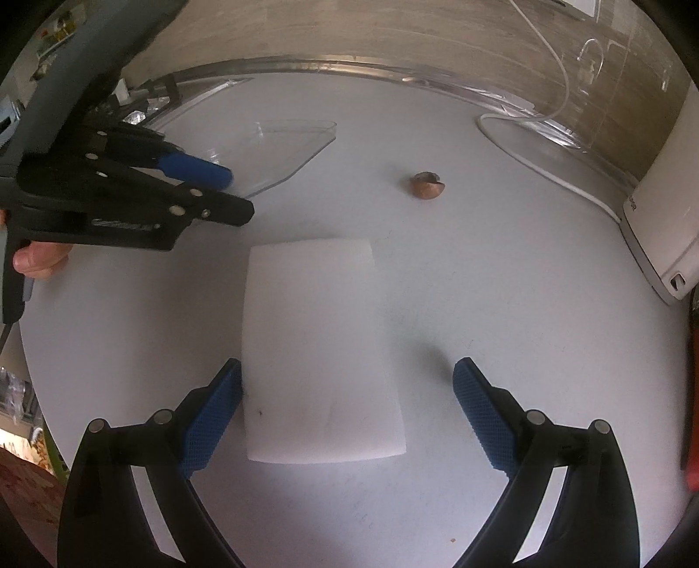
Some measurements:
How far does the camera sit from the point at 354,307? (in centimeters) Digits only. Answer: 11.3
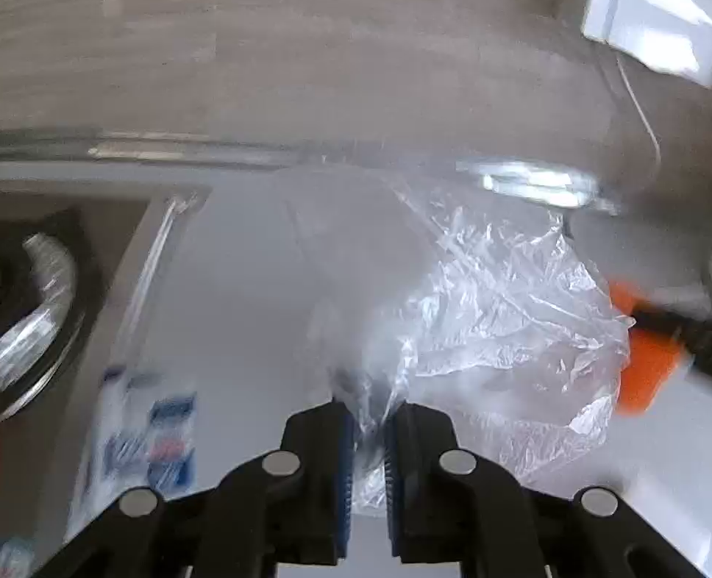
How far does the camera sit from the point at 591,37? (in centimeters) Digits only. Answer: 32.9
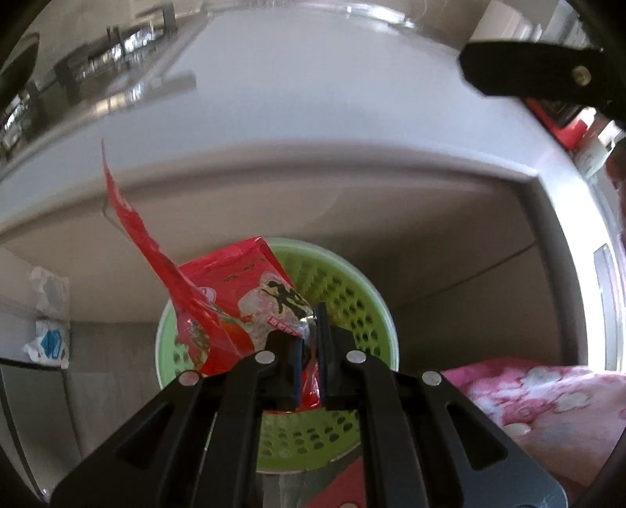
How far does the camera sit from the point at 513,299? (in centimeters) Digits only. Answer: 25.9
